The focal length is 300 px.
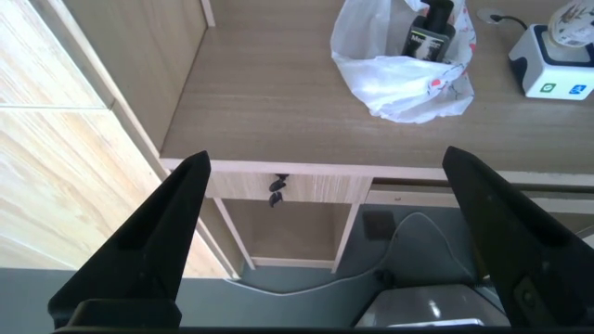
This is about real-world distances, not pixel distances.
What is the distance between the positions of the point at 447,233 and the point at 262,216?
693 millimetres

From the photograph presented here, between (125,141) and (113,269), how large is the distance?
360 millimetres

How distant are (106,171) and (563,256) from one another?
0.513 m

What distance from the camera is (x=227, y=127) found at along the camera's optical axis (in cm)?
47.4

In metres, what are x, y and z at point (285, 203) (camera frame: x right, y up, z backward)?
(-0.051, -0.110, -1.094)

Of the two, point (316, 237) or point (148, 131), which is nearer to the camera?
point (148, 131)

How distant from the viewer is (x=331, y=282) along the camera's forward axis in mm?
1049

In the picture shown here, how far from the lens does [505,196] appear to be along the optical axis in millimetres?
98

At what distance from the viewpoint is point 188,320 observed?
39.15 inches

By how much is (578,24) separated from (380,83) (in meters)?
0.305

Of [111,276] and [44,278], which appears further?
[44,278]

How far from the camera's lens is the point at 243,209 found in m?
0.860

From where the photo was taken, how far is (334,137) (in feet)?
1.527

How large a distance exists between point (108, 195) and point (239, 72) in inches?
12.22

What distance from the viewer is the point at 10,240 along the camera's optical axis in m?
0.763

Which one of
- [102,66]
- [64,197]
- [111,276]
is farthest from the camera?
[64,197]

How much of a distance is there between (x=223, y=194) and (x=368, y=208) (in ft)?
2.573

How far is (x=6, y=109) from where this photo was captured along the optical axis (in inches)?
13.35

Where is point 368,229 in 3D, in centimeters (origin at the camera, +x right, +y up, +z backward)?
(25.8, -21.4, -115.2)

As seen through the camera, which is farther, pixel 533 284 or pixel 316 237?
pixel 316 237

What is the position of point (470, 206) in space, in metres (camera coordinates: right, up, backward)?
(0.064, -0.013, -0.115)

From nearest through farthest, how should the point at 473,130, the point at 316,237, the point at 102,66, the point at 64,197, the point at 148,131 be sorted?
the point at 102,66 < the point at 148,131 < the point at 473,130 < the point at 64,197 < the point at 316,237

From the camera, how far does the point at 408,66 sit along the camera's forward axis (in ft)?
1.370
